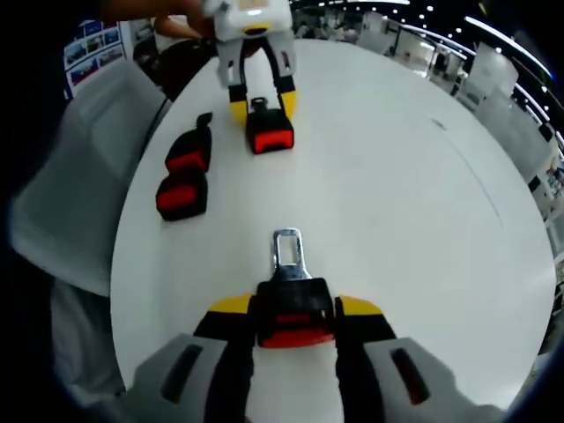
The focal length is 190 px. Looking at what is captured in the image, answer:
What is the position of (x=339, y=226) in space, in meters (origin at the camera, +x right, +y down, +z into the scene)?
(0.047, 0.008, 0.164)

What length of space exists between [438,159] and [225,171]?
1.060 feet

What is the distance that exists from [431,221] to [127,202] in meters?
0.379

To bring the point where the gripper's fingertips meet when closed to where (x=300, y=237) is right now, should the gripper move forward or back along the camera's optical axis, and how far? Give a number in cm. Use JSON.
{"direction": "forward", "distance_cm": 2.5}

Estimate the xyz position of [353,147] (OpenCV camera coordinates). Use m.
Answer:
(0.085, -0.090, 0.220)

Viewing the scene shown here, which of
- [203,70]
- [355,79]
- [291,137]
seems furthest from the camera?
[203,70]

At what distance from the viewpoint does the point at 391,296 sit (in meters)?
0.130

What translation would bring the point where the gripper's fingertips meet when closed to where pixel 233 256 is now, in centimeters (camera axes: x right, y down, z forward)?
(-5.0, -2.8, 2.5)

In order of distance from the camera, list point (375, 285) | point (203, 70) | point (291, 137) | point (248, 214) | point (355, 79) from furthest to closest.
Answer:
point (203, 70) > point (355, 79) > point (291, 137) > point (248, 214) > point (375, 285)

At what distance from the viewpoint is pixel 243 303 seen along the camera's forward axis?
92 mm

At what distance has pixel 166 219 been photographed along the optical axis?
161mm

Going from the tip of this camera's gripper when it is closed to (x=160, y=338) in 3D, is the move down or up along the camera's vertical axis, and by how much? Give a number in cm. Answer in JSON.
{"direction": "down", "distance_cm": 4.6}

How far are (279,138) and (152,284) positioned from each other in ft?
0.668

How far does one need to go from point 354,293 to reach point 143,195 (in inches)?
10.26

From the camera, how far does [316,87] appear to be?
32.8cm

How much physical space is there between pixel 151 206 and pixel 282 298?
18.2cm

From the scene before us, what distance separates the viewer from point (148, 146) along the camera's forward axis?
24.1cm

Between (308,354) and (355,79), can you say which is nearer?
(308,354)

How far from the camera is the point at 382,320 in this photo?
0.072 m

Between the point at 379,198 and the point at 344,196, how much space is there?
4.0cm

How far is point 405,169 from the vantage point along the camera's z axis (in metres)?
0.204

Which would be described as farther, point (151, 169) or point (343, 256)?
point (151, 169)

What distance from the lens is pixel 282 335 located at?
100mm

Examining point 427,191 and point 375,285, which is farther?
point 427,191

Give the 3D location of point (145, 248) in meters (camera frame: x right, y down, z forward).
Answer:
(-0.148, 0.033, 0.151)

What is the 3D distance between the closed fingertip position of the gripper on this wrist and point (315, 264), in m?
0.036

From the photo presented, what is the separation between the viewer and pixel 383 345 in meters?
0.053
